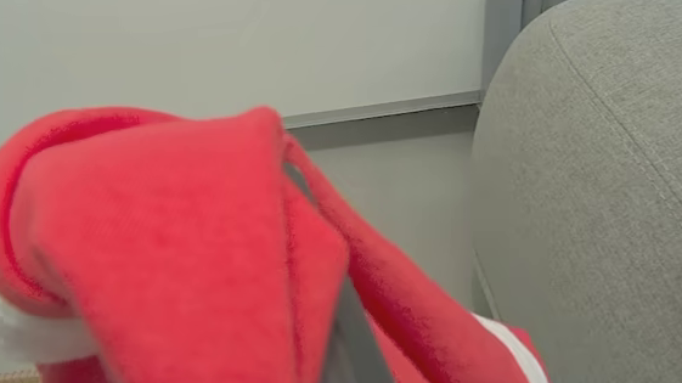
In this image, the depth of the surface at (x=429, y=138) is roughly 85.2 cm.
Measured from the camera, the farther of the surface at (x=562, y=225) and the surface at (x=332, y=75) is the surface at (x=332, y=75).
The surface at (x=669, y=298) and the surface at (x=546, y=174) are 11.1 cm apart.
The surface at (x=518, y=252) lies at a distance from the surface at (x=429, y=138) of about 44.4 cm.
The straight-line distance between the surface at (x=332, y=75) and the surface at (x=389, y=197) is 16.9 cm.
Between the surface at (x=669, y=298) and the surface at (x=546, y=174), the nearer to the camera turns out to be the surface at (x=669, y=298).
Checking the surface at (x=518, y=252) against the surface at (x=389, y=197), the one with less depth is the surface at (x=518, y=252).
